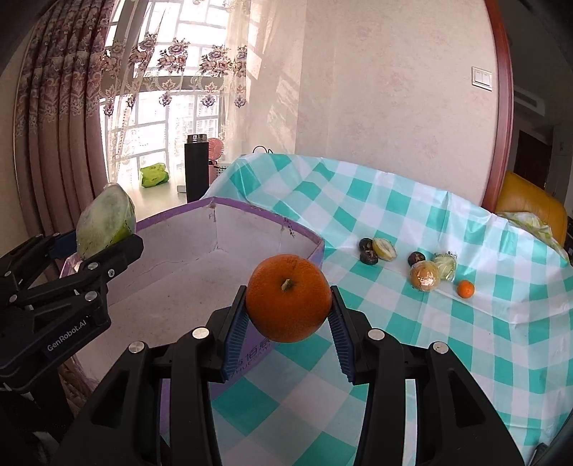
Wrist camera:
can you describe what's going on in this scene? a black gripper is over a table with a checked cloth, with a round orange-brown item between its jaws. there's a pale open container with purple edges on the left, and some fruit or veg scattered further back. behind the table there's a bright window with curtains and a big pale wall.
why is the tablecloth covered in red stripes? it isn't, it's teal and white checks
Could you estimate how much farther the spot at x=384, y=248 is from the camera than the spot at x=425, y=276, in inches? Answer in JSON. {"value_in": 3.8}
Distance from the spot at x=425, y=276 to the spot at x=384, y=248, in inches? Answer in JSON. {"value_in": 4.7}
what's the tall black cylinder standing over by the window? looks like a bottle or flask
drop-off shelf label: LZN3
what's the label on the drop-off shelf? the drop-off shelf label is LZN3.
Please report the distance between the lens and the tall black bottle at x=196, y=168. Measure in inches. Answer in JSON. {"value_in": 19.9}
